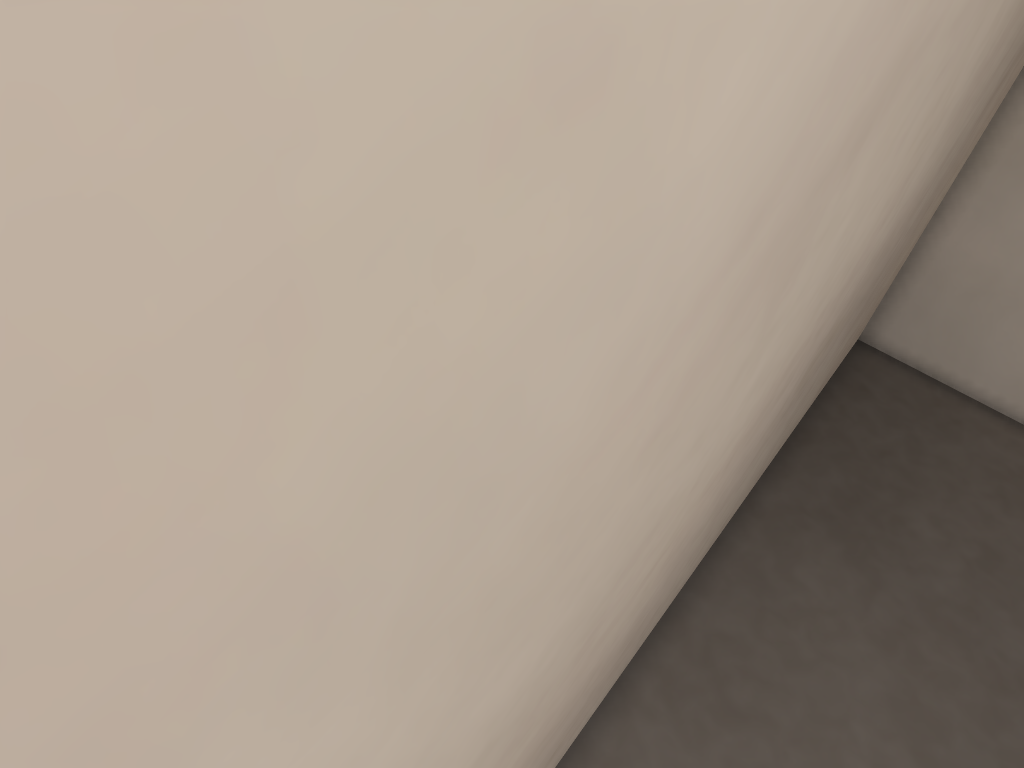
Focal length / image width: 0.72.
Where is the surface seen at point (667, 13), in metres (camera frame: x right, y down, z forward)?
(0.027, -0.065, 0.130)

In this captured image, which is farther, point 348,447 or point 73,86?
point 348,447

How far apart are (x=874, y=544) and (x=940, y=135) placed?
0.851 metres

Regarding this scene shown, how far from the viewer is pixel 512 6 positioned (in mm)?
96

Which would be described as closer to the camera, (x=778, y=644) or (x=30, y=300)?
(x=30, y=300)

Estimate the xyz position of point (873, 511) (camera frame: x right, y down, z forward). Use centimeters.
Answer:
(65.6, 23.1, 135.1)

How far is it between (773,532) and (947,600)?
294 millimetres

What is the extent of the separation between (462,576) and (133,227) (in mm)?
157

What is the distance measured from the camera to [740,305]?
0.329 meters

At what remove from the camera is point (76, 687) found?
0.098m

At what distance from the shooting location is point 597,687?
34.09 inches

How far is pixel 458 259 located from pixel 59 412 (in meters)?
0.062

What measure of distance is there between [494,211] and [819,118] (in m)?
0.194

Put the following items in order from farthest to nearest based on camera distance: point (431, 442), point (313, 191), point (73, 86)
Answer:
1. point (431, 442)
2. point (313, 191)
3. point (73, 86)

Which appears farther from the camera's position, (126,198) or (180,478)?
(180,478)

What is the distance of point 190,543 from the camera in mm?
101

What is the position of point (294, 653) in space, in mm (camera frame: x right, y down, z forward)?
(-43, 53, 146)

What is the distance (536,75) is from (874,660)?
50.74 inches

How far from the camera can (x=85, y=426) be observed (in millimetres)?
76

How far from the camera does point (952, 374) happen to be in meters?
1.557

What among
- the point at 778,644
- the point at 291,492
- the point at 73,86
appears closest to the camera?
the point at 73,86

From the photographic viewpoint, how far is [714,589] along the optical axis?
1.223 m

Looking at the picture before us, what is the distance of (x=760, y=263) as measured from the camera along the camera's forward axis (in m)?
0.315
